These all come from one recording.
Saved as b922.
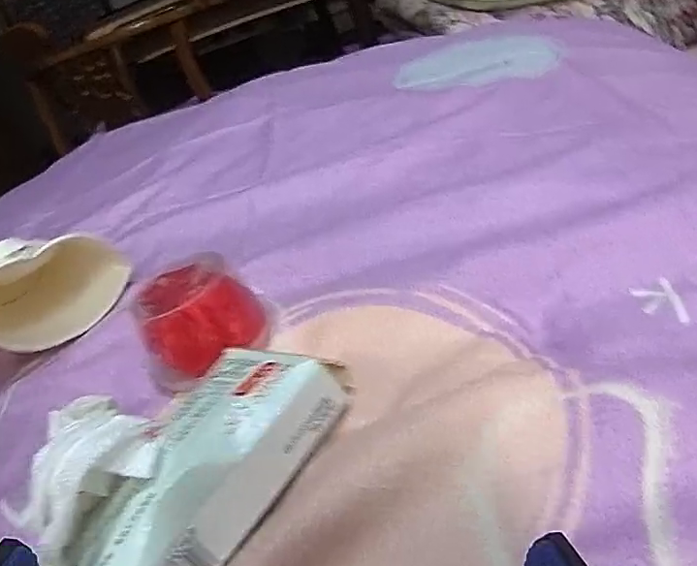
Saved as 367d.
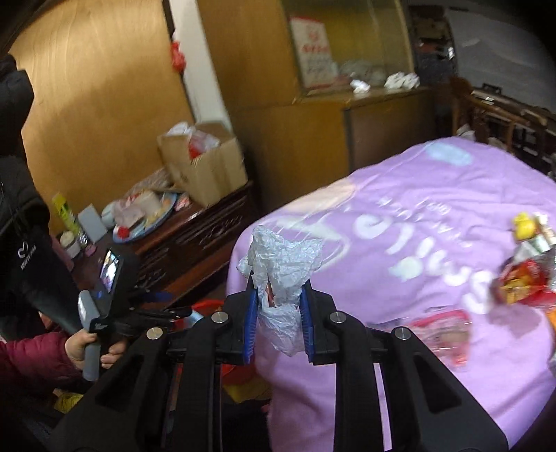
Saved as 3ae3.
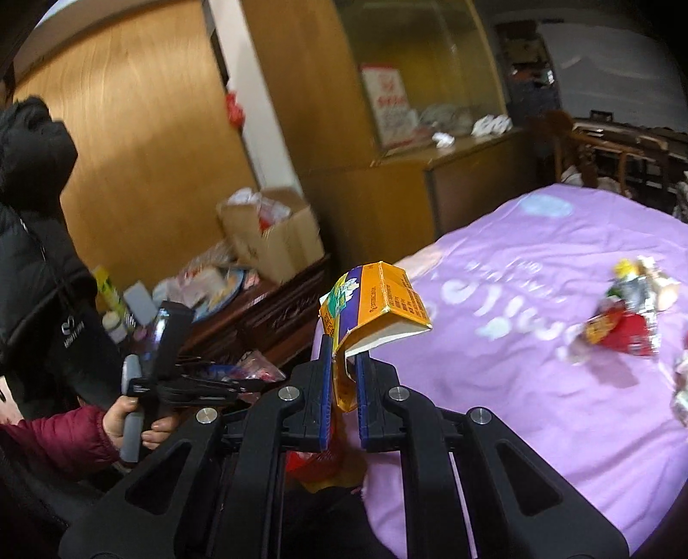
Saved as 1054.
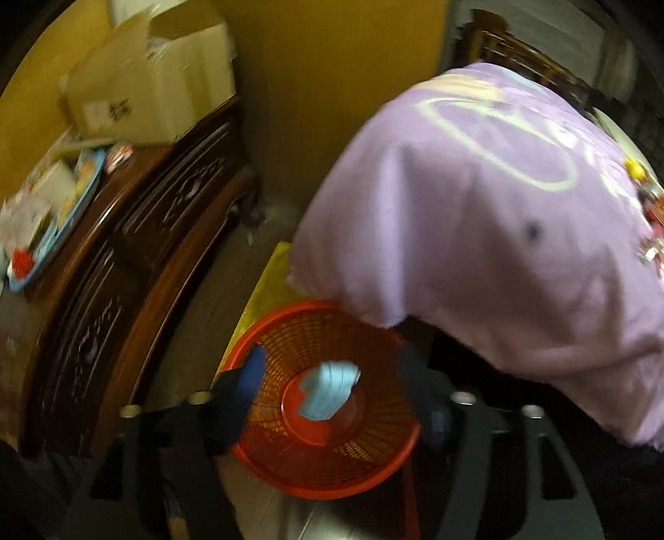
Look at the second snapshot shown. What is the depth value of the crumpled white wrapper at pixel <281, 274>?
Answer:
around 10.3 cm
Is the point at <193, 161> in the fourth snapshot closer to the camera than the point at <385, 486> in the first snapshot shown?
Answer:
nope
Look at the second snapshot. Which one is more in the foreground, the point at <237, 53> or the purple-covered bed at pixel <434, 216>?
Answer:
the purple-covered bed at pixel <434, 216>
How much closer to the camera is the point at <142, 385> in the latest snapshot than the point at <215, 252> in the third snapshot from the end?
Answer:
28.4 cm
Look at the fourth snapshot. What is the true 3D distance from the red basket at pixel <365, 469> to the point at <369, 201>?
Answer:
around 27.7 cm
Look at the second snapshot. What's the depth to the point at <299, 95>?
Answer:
around 47.7 cm
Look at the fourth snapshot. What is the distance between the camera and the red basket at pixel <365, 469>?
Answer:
around 23.1 cm
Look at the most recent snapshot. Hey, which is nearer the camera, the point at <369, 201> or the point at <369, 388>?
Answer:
the point at <369, 201>
